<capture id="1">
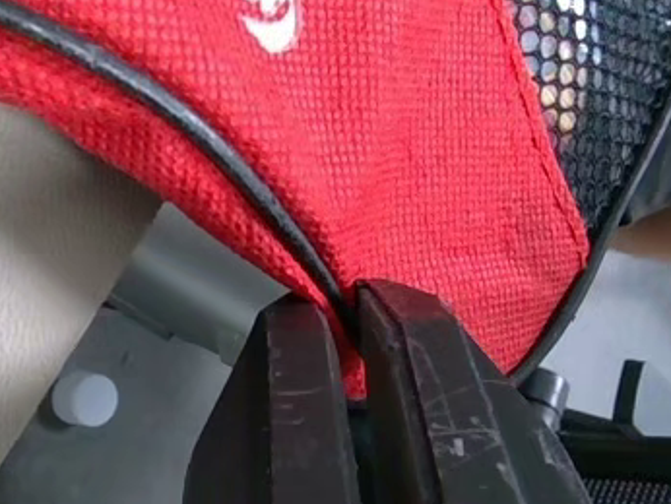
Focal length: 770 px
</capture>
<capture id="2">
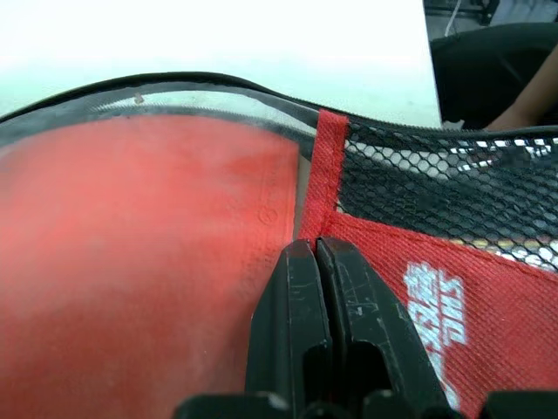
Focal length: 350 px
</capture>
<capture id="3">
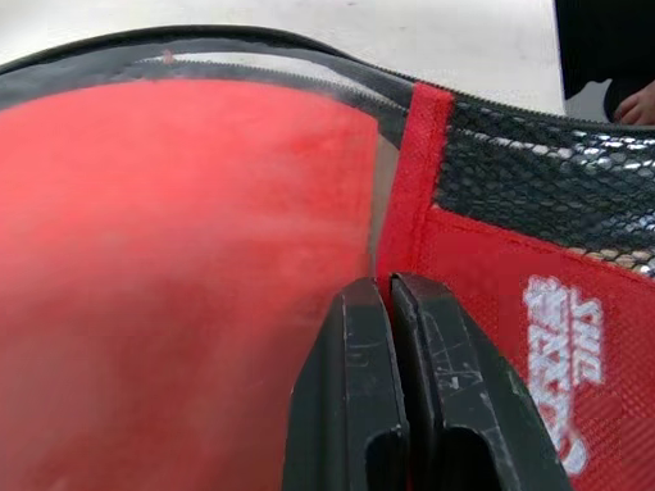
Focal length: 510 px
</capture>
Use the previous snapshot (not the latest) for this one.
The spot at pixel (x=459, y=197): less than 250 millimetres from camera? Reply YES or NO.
YES
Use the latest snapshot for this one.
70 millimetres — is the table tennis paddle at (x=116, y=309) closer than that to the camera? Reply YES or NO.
NO
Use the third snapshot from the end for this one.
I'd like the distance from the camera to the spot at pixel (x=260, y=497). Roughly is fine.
That's 63 millimetres.
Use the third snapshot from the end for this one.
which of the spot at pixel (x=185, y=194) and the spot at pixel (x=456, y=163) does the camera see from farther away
My answer is the spot at pixel (x=456, y=163).
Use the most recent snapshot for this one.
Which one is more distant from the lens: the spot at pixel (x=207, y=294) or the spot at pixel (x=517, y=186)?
I think the spot at pixel (x=517, y=186).
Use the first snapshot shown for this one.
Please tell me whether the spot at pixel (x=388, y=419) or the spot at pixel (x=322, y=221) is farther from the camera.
The spot at pixel (x=322, y=221), by depth.
